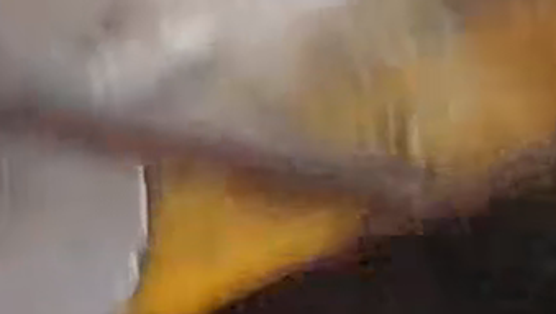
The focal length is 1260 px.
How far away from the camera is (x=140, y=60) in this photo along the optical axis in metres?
0.42

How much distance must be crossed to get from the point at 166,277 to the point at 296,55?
0.09m

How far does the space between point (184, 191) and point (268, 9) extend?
2.78 inches

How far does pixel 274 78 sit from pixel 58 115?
2.89 inches

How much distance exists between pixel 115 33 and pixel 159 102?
2.9 centimetres

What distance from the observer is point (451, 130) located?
417 millimetres

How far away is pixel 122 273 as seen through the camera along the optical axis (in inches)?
15.73

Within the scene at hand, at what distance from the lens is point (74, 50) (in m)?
0.42

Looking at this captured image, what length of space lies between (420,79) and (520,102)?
0.03 meters

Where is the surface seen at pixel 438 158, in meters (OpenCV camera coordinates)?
(0.052, 0.001, 0.413)

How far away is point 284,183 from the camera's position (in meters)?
0.41

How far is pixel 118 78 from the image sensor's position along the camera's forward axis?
0.42 metres

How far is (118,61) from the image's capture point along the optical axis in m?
0.42

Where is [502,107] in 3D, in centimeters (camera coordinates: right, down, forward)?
(7.4, -1.6, 42.1)

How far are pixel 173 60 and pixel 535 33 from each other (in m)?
0.12

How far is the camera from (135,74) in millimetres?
423

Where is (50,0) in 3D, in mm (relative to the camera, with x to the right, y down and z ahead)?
(-78, -53, 428)

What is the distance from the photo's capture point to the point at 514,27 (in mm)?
426
